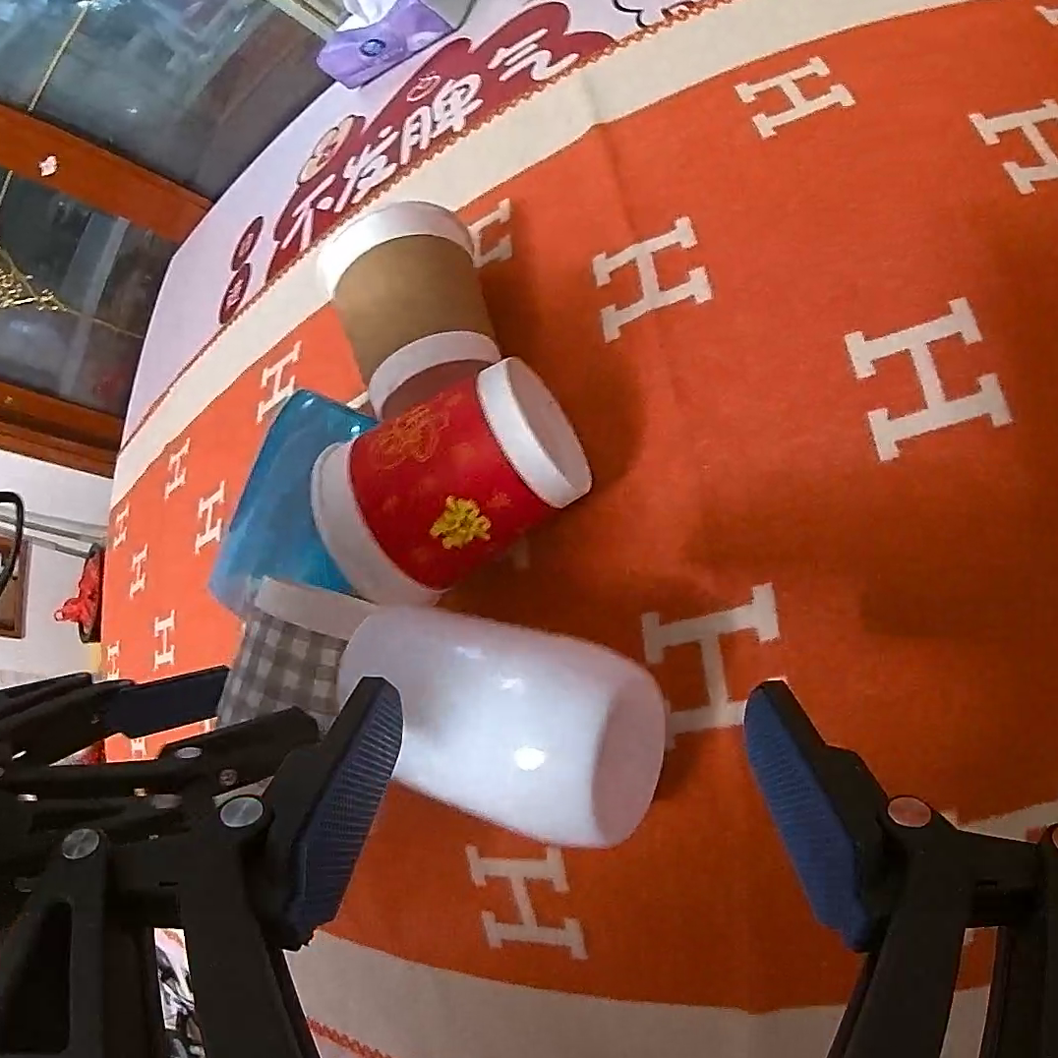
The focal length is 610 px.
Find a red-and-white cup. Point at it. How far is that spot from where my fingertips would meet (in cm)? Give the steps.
Where the fingertips would meet: pixel (574, 708), depth ≈ 12.9 cm
Red-and-white cup: pixel (437, 490), depth ≈ 18.8 cm
Ahead = object depth − fingertip depth = 18.8 − 12.9 = 5.9 cm
Right of the fingertips ≈ -4.3 cm
Down from the fingertips ≈ -5.3 cm
Total distance = √(ahead² + right² + down²) = √(5.9² + (-4.3)² + (-5.3)²) = 9.0 cm
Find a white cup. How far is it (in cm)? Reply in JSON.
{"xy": [541, 734], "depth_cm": 15.2}
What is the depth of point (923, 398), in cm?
16.3
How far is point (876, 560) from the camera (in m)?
0.17
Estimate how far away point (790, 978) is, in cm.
15.0
